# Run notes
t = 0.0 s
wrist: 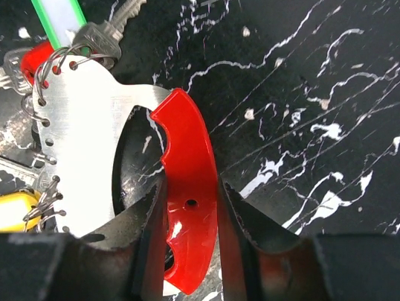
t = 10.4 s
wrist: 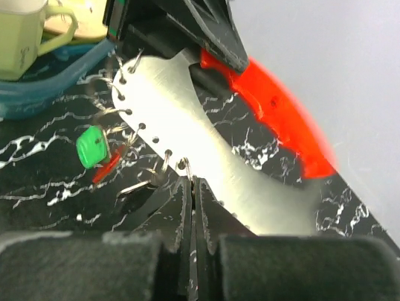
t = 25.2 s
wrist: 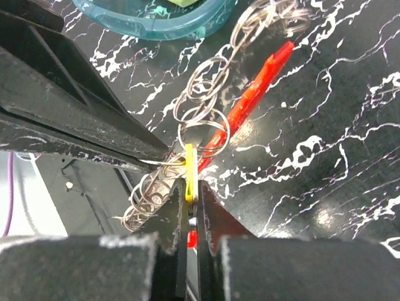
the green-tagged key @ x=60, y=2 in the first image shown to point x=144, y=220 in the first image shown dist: 131 mm
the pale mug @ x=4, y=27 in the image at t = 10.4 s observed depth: 285 mm
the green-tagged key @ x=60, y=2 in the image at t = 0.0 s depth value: 152 mm
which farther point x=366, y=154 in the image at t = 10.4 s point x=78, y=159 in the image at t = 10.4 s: point x=366, y=154 in the image at t = 10.4 s
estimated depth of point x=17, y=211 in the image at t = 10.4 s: 293 mm
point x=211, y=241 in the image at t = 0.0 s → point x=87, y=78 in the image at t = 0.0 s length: 103 mm
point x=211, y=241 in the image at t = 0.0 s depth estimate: 155 mm
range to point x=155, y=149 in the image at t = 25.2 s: 128 mm
